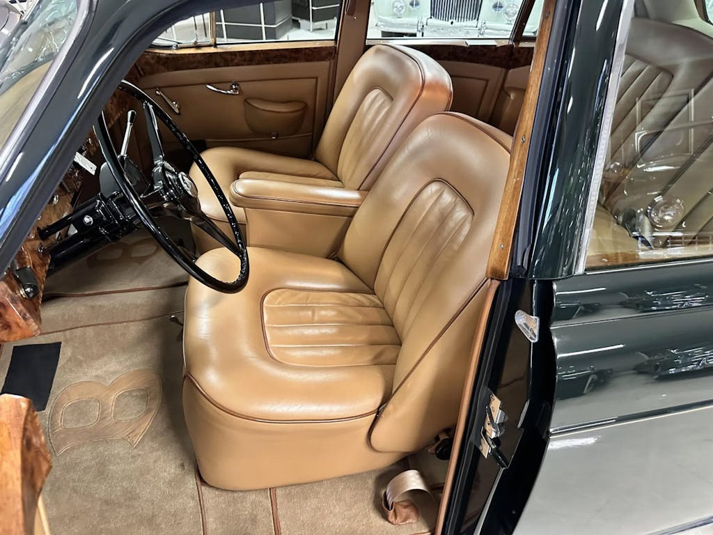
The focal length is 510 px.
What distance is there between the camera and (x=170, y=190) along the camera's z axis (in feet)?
4.08

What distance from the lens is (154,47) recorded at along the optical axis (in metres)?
2.13

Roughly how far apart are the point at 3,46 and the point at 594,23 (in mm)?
1059

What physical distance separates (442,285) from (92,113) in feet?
2.33

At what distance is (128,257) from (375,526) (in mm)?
1502

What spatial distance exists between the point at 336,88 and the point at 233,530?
1.87 m

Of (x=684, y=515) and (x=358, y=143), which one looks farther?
(x=358, y=143)

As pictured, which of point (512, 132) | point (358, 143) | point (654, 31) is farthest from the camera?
point (512, 132)

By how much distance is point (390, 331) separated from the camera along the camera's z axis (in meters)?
1.39

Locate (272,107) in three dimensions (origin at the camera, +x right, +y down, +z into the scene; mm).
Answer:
(-387, -736, 2348)

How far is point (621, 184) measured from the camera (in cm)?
82

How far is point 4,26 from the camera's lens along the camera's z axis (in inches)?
53.6

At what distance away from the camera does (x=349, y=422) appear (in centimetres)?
110

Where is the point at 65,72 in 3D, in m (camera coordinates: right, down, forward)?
(-0.35, -0.23, 0.61)

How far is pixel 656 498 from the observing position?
1.01 m

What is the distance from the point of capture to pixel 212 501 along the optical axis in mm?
1326

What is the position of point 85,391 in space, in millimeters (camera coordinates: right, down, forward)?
(-863, 393, 1621)

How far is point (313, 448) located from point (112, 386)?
0.84 m

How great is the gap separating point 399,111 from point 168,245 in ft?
3.17

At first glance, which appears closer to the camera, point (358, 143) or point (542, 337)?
point (542, 337)

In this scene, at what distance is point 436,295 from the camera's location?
42.5 inches

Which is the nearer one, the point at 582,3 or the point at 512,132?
the point at 582,3

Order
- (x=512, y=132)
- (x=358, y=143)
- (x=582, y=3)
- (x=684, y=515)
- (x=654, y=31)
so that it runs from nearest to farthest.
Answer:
1. (x=582, y=3)
2. (x=654, y=31)
3. (x=684, y=515)
4. (x=358, y=143)
5. (x=512, y=132)
